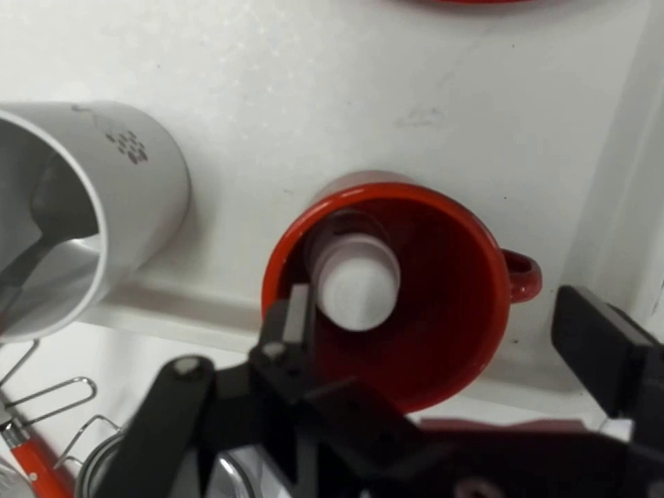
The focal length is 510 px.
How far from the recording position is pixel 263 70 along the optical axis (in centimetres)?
24.2

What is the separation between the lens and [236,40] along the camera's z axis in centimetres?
23.9

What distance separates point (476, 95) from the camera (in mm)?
242

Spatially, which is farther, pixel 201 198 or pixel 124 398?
pixel 124 398

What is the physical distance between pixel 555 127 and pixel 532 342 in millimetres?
113

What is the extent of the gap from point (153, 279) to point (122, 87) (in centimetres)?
9.7

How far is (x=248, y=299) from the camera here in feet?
0.896

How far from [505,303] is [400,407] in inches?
2.17

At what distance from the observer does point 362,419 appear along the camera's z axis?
0.293ft

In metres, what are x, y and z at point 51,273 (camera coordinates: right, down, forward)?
(-0.112, 0.010, 0.205)

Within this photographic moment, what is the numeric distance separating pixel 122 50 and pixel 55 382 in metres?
0.185

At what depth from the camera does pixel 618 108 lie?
0.241m

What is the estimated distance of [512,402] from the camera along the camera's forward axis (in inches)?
10.24

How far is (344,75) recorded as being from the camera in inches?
9.51

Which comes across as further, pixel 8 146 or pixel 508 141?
pixel 508 141

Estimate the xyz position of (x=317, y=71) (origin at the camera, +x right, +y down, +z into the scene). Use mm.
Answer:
(-7, -84, 241)

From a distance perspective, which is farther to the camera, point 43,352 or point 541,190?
point 43,352

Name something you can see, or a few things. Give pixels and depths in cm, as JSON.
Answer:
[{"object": "shaker", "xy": [357, 290], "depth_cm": 17.0}, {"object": "red mug", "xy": [449, 276], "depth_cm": 22.8}]
